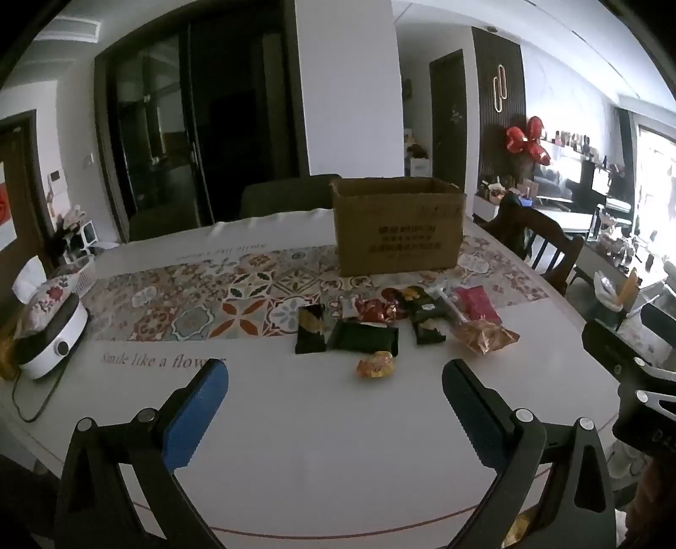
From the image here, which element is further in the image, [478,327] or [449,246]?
[449,246]

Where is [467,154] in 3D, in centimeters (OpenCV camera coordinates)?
(145.1, -144.9, 230.3)

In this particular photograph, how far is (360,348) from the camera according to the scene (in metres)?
0.319

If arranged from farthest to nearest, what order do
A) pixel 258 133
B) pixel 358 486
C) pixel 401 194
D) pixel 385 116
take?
pixel 258 133, pixel 385 116, pixel 401 194, pixel 358 486

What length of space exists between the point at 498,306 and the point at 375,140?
136.9 centimetres

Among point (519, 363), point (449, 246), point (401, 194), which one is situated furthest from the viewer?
point (449, 246)

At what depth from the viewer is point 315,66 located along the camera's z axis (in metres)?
1.089

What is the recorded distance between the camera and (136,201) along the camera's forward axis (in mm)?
1493

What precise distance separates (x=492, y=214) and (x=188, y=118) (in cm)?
261.1

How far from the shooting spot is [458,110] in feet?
7.484

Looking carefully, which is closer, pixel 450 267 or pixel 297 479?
pixel 297 479

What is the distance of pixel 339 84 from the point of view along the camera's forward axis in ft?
3.839

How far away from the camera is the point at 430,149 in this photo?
3164 millimetres

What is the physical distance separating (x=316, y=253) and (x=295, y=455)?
16.92 inches

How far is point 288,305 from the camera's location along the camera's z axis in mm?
417

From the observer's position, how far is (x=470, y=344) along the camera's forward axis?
0.282 meters

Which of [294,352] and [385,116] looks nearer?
[294,352]

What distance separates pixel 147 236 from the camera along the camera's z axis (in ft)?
2.765

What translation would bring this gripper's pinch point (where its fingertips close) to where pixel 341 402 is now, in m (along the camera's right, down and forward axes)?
(0.007, 0.091, 0.133)

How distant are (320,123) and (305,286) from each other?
127.2cm

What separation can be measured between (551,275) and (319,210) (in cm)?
72.3

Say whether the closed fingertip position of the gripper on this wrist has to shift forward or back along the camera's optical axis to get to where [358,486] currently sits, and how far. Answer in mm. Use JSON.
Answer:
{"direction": "forward", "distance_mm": 52}

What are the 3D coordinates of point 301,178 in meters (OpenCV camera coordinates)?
(-0.119, -0.381, 0.849)

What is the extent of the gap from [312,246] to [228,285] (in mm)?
218

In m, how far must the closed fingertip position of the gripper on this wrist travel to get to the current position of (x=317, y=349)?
0.204

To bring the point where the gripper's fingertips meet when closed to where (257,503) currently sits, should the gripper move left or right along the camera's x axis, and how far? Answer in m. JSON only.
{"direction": "left", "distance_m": 0.071}

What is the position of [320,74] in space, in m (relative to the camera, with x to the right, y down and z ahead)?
(-0.081, -1.223, 1.122)
